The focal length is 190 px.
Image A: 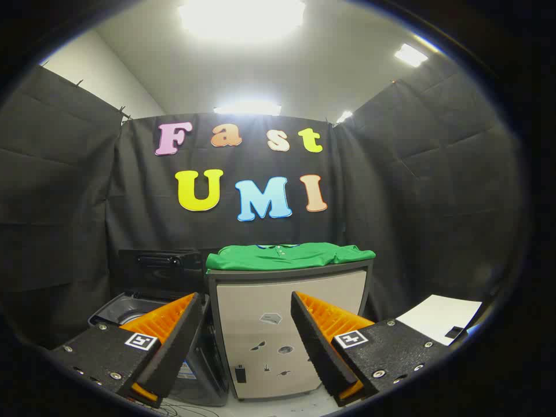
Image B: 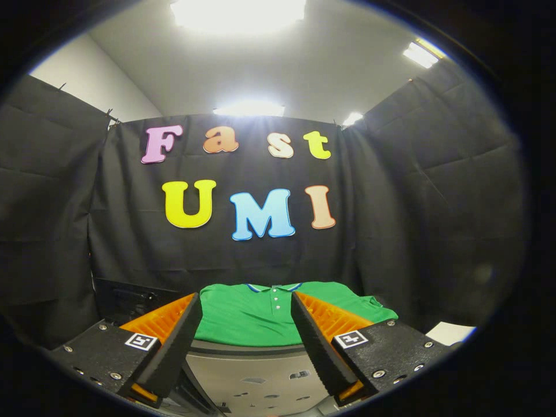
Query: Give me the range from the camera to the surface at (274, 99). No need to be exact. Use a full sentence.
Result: By my estimate, the surface at (274, 99) is 238 cm from the camera.
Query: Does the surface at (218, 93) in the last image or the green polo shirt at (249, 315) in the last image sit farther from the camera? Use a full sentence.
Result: Of the surface at (218, 93) in the last image and the green polo shirt at (249, 315) in the last image, the camera is farther from the surface at (218, 93) in the last image.
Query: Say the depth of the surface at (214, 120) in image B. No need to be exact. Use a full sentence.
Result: The photo places the surface at (214, 120) in image B at a depth of 116 cm.
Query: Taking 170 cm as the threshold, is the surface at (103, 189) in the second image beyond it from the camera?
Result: No.
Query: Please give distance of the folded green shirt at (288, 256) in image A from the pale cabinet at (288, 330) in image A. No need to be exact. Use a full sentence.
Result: The real-world distance between the folded green shirt at (288, 256) in image A and the pale cabinet at (288, 330) in image A is approximately 23 cm.
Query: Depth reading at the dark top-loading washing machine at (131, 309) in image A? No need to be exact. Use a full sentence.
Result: The depth of the dark top-loading washing machine at (131, 309) in image A is 43 cm.
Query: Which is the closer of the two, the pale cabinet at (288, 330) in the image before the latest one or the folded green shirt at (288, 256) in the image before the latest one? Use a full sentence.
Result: Of the pale cabinet at (288, 330) in the image before the latest one and the folded green shirt at (288, 256) in the image before the latest one, the lower depth value goes to the pale cabinet.
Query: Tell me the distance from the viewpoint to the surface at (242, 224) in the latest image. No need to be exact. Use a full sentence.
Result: By my estimate, the surface at (242, 224) in the latest image is 105 cm from the camera.
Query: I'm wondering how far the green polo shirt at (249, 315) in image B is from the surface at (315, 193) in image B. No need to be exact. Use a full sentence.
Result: The segment joining the surface at (315, 193) in image B and the green polo shirt at (249, 315) in image B has a length of 94 cm.
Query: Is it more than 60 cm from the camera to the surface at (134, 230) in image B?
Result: Yes.
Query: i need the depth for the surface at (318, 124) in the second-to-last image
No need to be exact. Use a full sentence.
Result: By my estimate, the surface at (318, 124) in the second-to-last image is 153 cm from the camera.
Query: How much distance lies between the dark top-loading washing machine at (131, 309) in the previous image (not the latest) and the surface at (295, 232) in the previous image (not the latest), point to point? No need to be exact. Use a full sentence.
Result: The distance from the dark top-loading washing machine at (131, 309) in the previous image (not the latest) to the surface at (295, 232) in the previous image (not the latest) is 104 cm.
